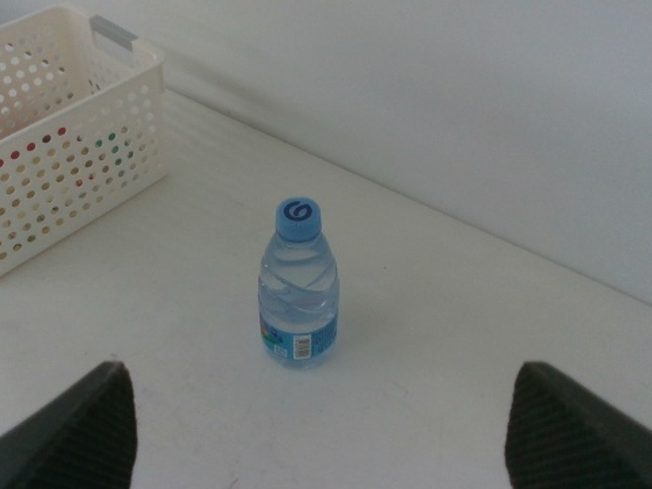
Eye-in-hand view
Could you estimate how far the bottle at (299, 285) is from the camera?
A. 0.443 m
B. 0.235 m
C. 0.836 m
A
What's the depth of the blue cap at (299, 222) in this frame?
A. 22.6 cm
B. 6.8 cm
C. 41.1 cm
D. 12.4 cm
C
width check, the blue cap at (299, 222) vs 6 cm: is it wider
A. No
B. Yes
A
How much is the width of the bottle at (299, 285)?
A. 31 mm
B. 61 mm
B
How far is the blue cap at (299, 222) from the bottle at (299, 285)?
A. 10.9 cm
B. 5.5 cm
B
